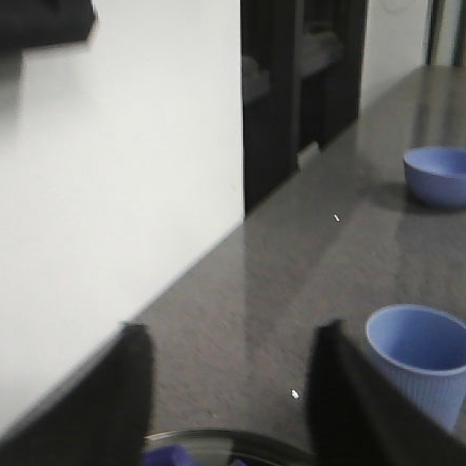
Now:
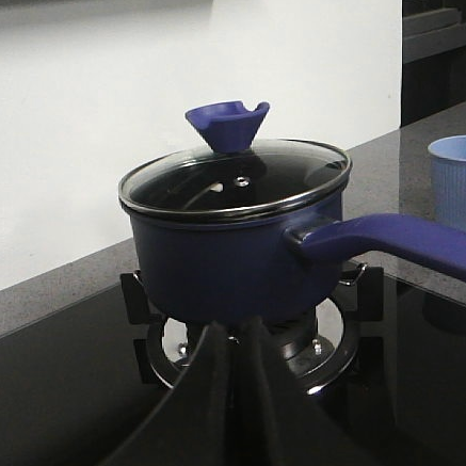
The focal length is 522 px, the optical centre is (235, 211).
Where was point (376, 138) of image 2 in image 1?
[225, 236]
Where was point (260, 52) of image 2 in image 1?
[94, 165]
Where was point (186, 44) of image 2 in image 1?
out of view
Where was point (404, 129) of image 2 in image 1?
[251, 221]
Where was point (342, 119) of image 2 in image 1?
[190, 225]
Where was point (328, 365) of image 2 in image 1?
out of view
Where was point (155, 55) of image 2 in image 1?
out of view
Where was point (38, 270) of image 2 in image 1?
out of view
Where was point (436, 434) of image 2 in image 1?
out of view
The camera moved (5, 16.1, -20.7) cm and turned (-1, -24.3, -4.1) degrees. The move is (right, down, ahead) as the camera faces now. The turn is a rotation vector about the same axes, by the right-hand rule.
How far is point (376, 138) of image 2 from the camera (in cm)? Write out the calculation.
In image 1: (225, 236)
Lens distortion: small
Without the rotation = (225, 236) rotated by (1, 24.3, 4.1) degrees = (457, 236)
Shift in y = 236 - 138 = 98 px
Pixels from centre = 236 - 211 = 25 px
Depth = (focal length * move down - pixels from centre * move ahead) / shift = (522 * 16.1 - 25 * (-20.7)) / 98 = (8404.2 - (-517.5)) / 98 = 8921.7 / 98 = 91.0 cm
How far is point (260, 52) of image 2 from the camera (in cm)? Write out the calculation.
In image 1: (94, 165)
Lens distortion: small
Without the rotation = (94, 165) rotated by (1, 24.3, 4.1) degrees = (323, 155)
Shift in y = 155 - 52 = 103 px
Pixels from centre = 155 - 211 = -56 px
Depth = (focal length * move down - pixels from centre * move ahead) / shift = (522 * 16.1 - (-56) * (-20.7)) / 103 = (8404.2 - 1159.2) / 103 = 7245 / 103 = 70.3 cm
